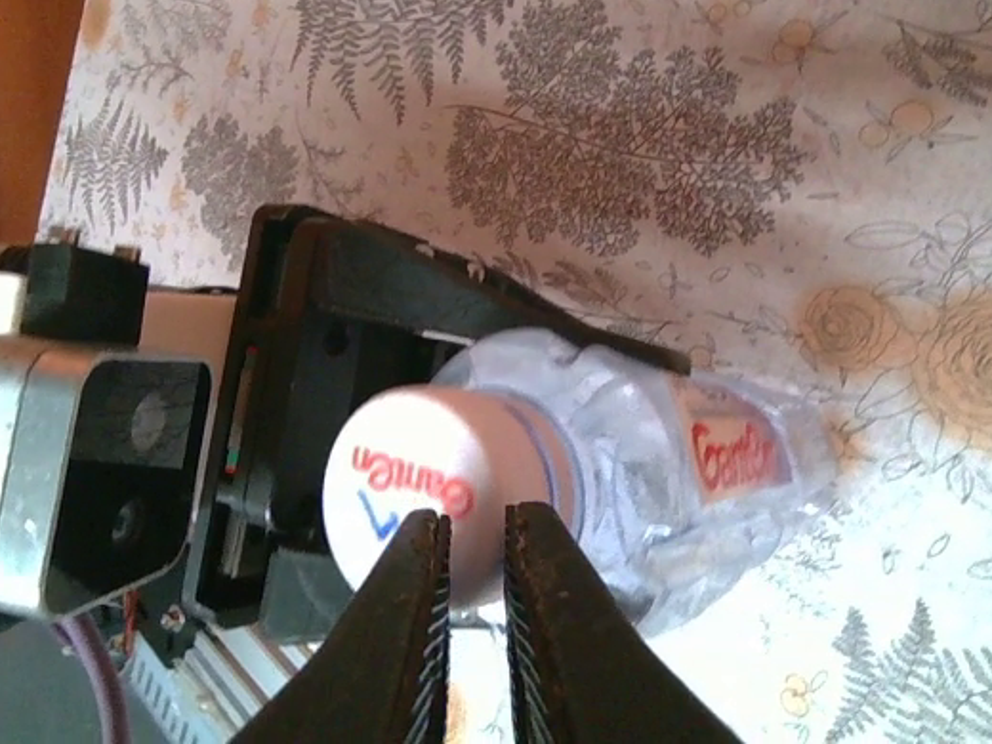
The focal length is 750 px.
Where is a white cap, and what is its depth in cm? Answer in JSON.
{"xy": [458, 453], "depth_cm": 9.9}
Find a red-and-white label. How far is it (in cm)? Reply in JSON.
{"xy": [388, 472], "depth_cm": 10.3}
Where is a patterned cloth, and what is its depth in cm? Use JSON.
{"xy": [731, 84], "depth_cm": 26.1}
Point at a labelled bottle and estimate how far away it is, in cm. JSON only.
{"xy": [680, 481], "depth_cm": 11.4}
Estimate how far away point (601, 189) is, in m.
0.292
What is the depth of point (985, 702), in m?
0.208
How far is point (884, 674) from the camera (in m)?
0.224
